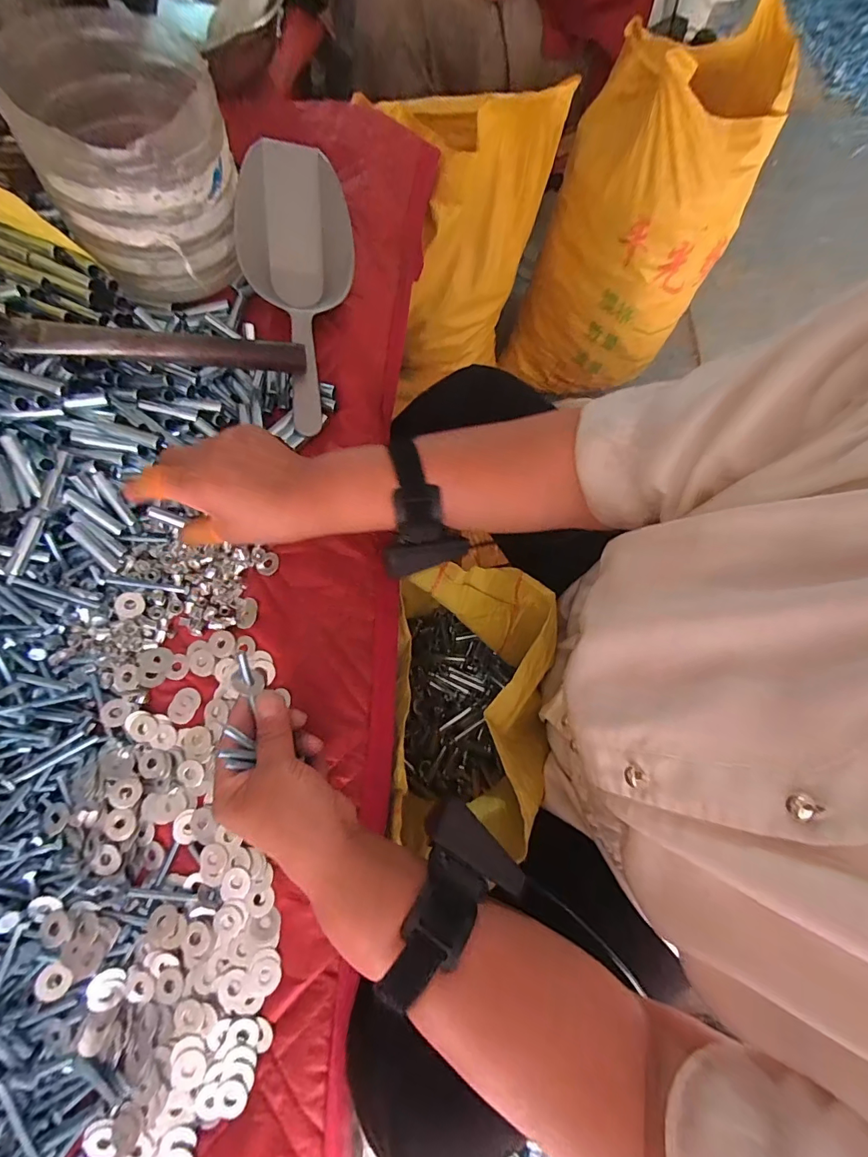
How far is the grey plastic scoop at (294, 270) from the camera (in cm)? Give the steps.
Edges: (277, 140), (315, 436)
Physical size ~ 29.0 cm
Apparent size = sqrt((315 - 277)**2 + (436 - 140)**2) = 298 px
Focal length ~ 460 px
Distance from the camera = focal length * physical size / apparent size = 460 * 29.0 / 298 = 44.8 cm
